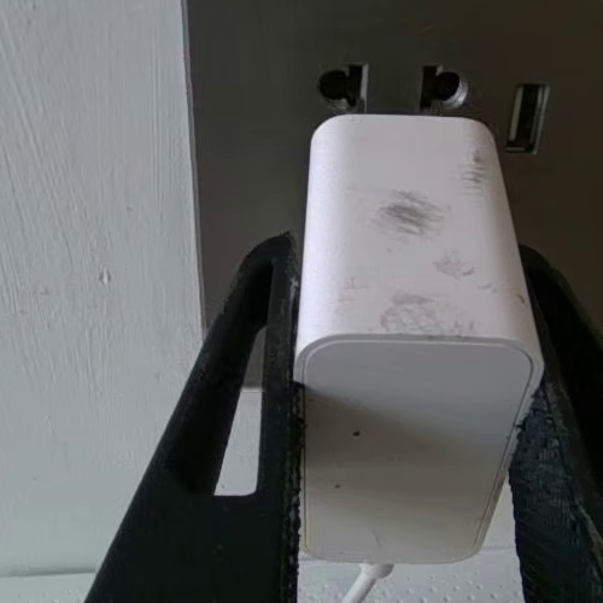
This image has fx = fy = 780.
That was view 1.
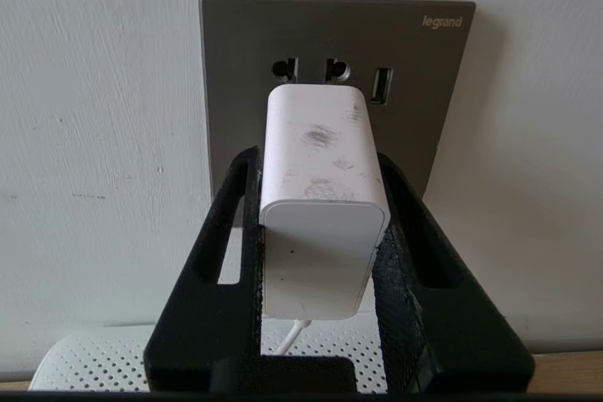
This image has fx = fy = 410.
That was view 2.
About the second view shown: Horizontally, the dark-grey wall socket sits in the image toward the right.
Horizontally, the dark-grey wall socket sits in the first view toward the right.
